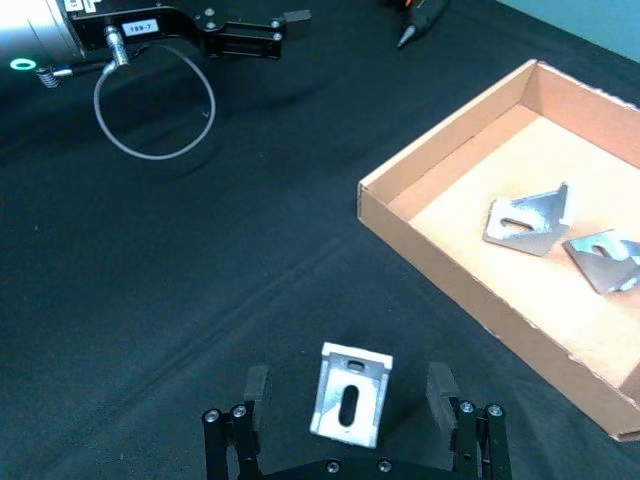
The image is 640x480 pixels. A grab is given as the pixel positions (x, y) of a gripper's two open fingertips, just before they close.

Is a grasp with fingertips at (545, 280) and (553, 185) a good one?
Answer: Yes

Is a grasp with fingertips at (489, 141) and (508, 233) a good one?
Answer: No

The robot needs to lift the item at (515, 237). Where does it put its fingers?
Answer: [[528, 174], [554, 283]]

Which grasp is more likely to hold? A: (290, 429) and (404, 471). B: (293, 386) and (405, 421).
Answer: B

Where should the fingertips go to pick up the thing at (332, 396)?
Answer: [[297, 389], [402, 413]]

